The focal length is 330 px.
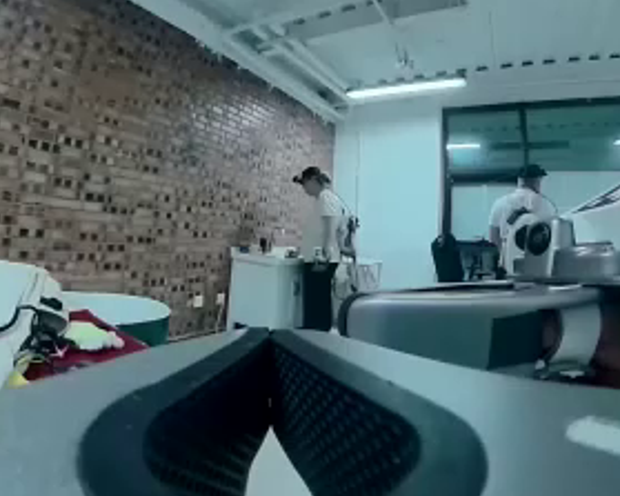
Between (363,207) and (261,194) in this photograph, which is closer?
(261,194)

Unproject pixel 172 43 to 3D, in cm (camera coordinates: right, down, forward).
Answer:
(-96.1, -142.4, 193.3)

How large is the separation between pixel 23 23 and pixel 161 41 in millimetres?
941

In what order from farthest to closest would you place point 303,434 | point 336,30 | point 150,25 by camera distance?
point 336,30, point 150,25, point 303,434

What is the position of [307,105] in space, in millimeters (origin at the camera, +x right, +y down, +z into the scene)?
(1, -1595, 3549)

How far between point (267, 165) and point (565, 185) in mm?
3229

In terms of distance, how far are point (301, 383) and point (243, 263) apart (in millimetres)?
2702

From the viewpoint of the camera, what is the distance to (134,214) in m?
1.950

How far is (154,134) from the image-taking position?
1972 mm

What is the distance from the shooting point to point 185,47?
2.037 metres

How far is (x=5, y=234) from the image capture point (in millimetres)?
1299

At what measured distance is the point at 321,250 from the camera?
257.8 centimetres

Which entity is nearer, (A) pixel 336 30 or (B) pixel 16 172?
(B) pixel 16 172

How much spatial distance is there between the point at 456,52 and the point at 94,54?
3212 millimetres

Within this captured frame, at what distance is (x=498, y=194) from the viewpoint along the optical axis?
357.2 centimetres

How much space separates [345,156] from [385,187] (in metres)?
0.647

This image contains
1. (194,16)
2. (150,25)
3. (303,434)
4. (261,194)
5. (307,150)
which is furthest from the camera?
(307,150)

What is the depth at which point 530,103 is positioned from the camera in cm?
335.9

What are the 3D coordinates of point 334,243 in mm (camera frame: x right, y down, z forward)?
(186, -31, 2576)

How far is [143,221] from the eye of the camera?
2.017 meters

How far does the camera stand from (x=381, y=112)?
3938 millimetres

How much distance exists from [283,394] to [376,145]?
4158 millimetres

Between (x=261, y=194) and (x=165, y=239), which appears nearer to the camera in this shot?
(x=165, y=239)
